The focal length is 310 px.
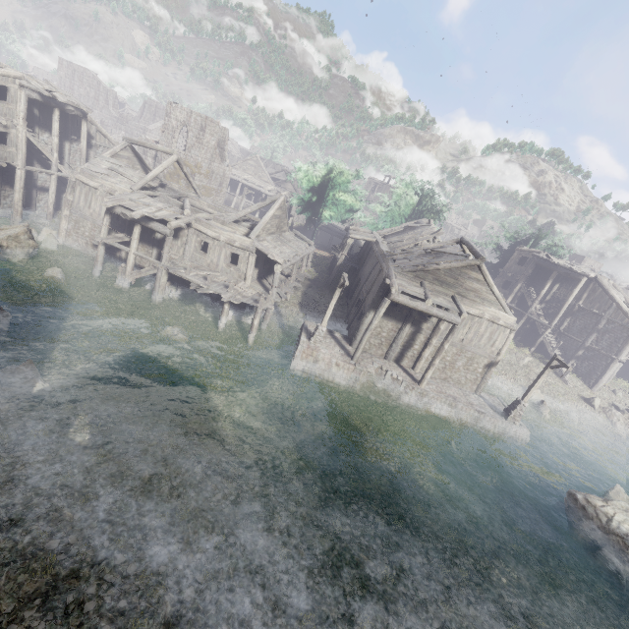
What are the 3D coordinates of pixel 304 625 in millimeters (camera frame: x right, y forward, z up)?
(-259, 7898, -7812)

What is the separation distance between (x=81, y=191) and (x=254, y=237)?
13.5 m

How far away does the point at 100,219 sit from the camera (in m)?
23.0

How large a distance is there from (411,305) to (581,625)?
1377 centimetres

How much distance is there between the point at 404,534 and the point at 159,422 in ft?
33.4

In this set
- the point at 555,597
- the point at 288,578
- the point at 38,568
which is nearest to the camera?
the point at 38,568

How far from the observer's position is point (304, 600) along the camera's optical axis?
8430 mm

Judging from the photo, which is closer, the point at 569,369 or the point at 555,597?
the point at 555,597

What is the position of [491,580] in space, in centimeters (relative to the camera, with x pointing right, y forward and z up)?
(620, 1098, -929)

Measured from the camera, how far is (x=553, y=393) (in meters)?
27.1

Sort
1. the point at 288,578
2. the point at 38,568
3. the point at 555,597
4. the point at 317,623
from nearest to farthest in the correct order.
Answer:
1. the point at 38,568
2. the point at 317,623
3. the point at 288,578
4. the point at 555,597

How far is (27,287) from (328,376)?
18.0m

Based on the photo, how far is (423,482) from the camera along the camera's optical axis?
14352 millimetres

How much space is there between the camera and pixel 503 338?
2114cm

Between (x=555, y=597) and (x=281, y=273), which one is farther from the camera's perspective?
(x=281, y=273)

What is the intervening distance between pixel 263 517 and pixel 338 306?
20.7 m

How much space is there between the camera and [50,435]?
10289 millimetres

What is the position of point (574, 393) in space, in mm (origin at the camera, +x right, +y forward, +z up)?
(23105, 27953, -7032)

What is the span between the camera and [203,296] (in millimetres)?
22938

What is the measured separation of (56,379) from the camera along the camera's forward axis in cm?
1260

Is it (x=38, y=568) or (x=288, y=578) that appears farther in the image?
(x=288, y=578)

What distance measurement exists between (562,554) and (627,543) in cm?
282

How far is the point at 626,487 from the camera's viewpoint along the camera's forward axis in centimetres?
1953
